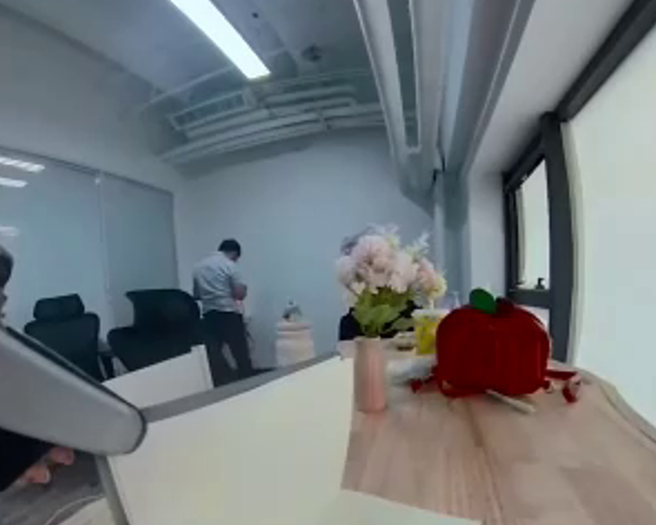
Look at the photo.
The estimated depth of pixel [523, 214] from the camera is 2.14 m.
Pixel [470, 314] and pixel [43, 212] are 3.19 m apart.
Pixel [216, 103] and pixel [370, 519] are 3.91 m apart.
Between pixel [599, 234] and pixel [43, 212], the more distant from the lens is pixel [43, 212].
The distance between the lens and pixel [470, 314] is 0.55 m.
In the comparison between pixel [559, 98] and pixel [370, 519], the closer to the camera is pixel [370, 519].
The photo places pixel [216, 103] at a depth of 3.45 m.
